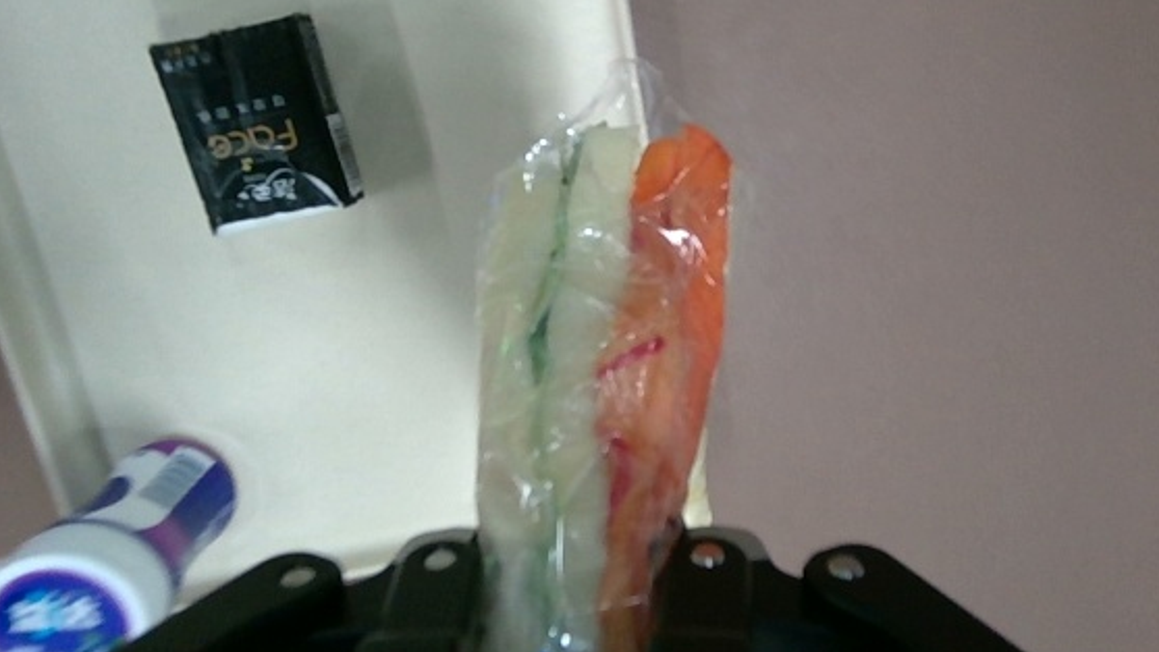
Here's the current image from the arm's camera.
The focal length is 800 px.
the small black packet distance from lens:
0.29 m
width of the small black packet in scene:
0.06 m
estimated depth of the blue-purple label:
0.26 m
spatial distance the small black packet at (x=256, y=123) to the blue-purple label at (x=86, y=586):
0.16 m
